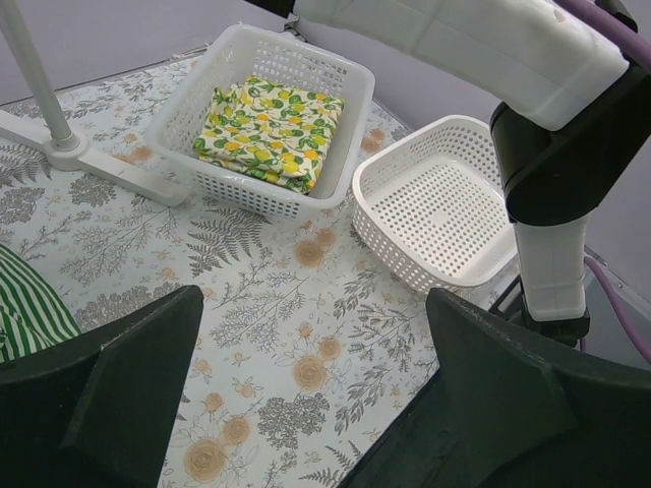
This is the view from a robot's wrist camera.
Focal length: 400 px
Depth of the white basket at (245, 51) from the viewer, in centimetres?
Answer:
69.2 cm
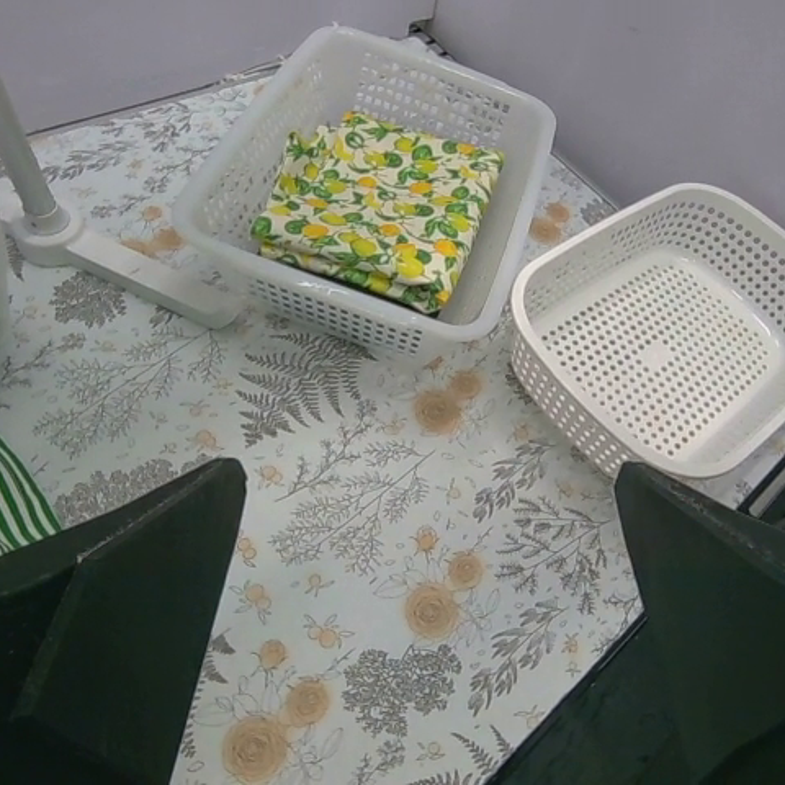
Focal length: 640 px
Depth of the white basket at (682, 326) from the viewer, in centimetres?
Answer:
68.6 cm
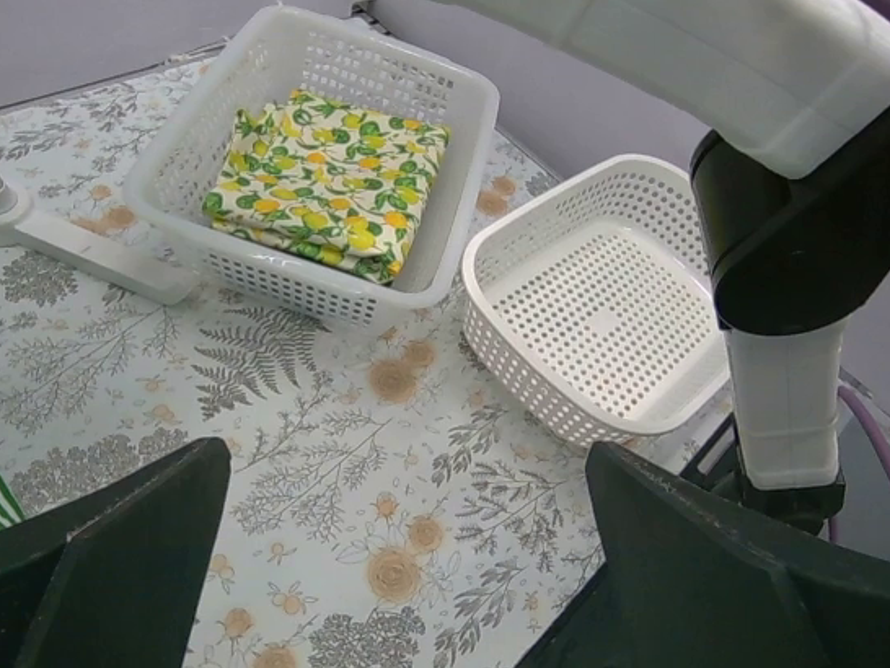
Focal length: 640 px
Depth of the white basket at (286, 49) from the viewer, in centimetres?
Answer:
67.7 cm
